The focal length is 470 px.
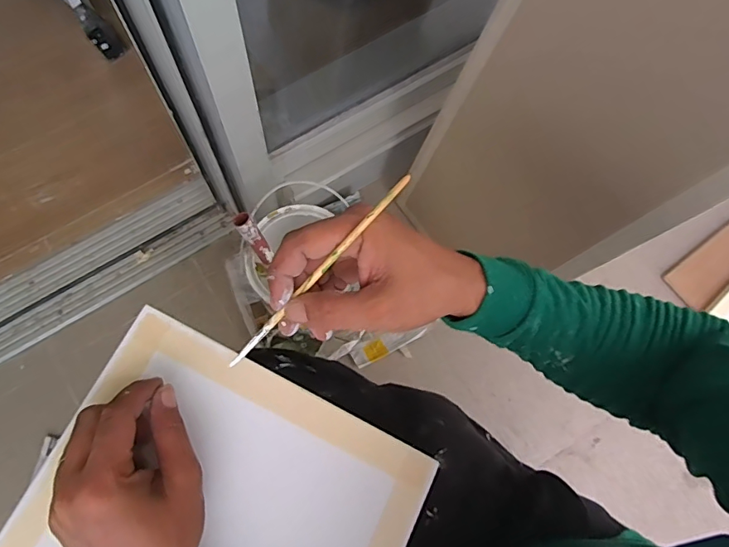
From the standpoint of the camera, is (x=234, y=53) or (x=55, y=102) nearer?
(x=234, y=53)

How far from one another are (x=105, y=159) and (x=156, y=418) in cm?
73.2

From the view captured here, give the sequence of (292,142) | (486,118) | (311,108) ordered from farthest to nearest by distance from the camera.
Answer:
(311,108) → (292,142) → (486,118)

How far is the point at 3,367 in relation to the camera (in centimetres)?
80.6

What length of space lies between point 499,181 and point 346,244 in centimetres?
42.5

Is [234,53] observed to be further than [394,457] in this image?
Yes

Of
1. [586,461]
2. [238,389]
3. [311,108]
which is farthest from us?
[311,108]

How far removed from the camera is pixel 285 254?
0.29 m

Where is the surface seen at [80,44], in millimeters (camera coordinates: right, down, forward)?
(-575, -464, 907)

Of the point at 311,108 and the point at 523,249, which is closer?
the point at 523,249

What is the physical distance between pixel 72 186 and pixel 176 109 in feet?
1.33

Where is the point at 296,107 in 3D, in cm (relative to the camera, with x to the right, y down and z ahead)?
(-14.3, -34.2, 96.2)

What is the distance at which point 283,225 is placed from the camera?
71.5 centimetres

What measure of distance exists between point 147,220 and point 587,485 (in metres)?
0.92

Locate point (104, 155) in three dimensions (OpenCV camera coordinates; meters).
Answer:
(-0.501, -0.228, 0.870)

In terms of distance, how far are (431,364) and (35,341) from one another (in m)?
0.73

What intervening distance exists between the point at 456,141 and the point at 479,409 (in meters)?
0.48

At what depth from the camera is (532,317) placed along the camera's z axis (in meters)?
0.34

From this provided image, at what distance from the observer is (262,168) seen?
0.72 m

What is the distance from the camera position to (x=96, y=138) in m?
0.87

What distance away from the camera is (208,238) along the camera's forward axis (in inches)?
35.64

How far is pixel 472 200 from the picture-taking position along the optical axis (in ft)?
2.31

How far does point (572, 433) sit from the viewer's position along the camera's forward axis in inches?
34.43
